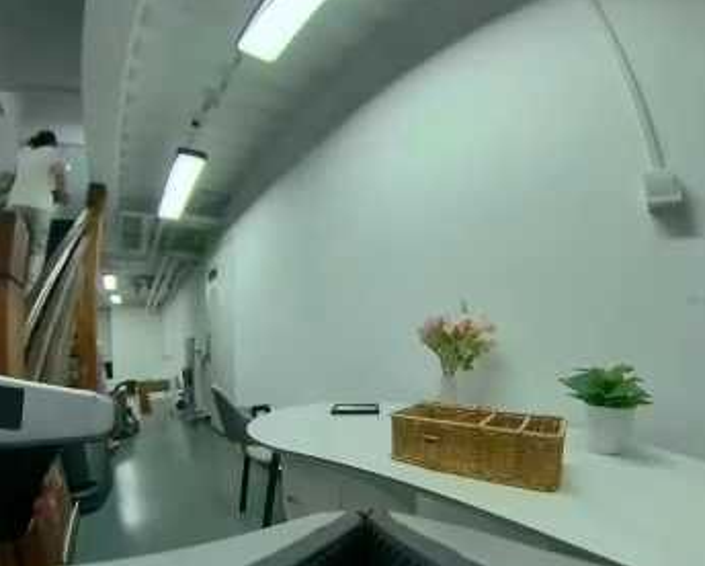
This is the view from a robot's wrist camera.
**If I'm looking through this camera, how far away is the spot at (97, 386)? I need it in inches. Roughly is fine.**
83 inches

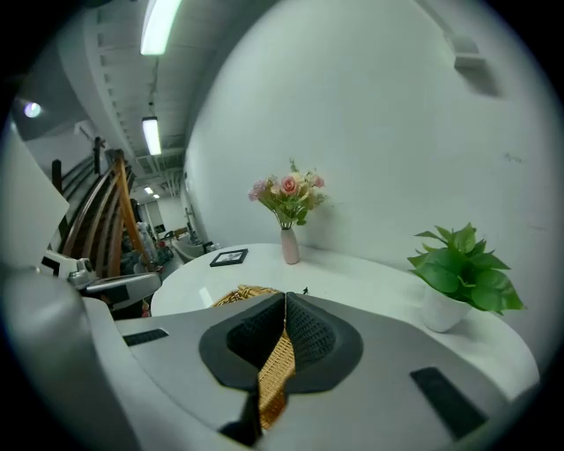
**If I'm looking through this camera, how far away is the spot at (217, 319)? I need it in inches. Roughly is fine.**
2 inches

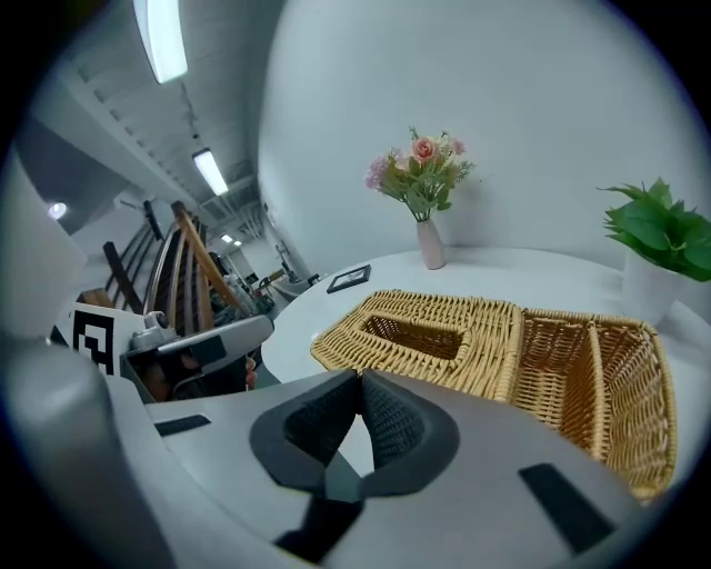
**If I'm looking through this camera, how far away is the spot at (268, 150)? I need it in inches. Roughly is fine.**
48 inches

